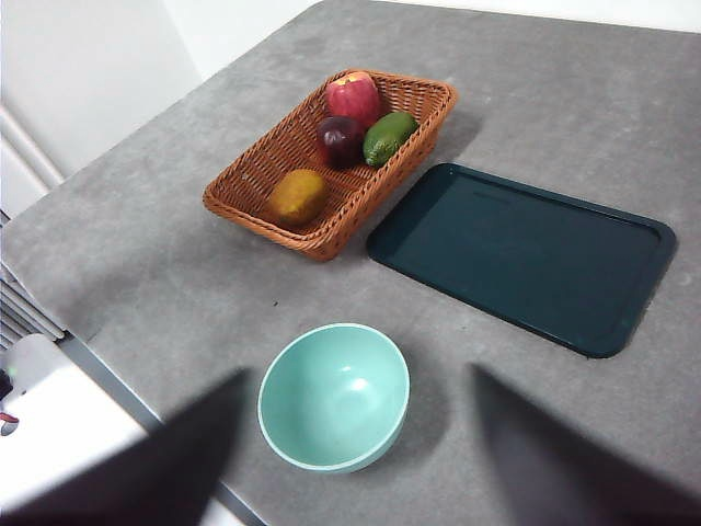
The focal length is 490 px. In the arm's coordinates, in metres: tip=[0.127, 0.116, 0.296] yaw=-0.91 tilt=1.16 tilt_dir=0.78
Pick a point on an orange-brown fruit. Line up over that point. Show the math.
Orange-brown fruit: at (297, 196)
Going straight down, the gripper lands: below the picture
Error right in the picture ≈ -0.122 m
Error up in the picture ≈ 0.357 m
Picture right, in the arm's axes = (cos(yaw), sin(yaw)) = (cos(-0.91), sin(-0.91)) = (0.614, -0.790)
Picture up, in the arm's axes = (-sin(yaw), cos(yaw)) = (0.790, 0.614)
Move = error right × picture right + error up × picture up = -0.122 × (0.614, -0.790) + 0.357 × (0.790, 0.614) = (0.207, 0.316) m
New position = tip + move = (0.127, 0.116) + (0.207, 0.316) = (0.334, 0.432) m
Length of the move = √(0.207² + 0.316²) = 0.378 m
Lined up to begin with (within 0.02 m)? 0.378 ≥ 0.02, so no
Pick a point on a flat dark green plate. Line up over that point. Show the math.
Flat dark green plate: at (526, 255)
Going straight down, the gripper lands: below the picture
Error right in the picture ≈ 0.098 m
Error up in the picture ≈ 0.276 m
Picture right, in the arm's axes = (cos(yaw), sin(yaw)) = (cos(-0.91), sin(-0.91)) = (0.614, -0.790)
Picture up, in the arm's axes = (-sin(yaw), cos(yaw)) = (0.790, 0.614)
Move = error right × picture right + error up × picture up = 0.098 × (0.614, -0.790) + 0.276 × (0.790, 0.614) = (0.278, 0.092) m
New position = tip + move = (0.127, 0.116) + (0.278, 0.092) = (0.405, 0.208) m
Length of the move = √(0.278² + 0.092²) = 0.293 m
Lined up to begin with (within 0.02 m)? 0.293 ≥ 0.02, so no
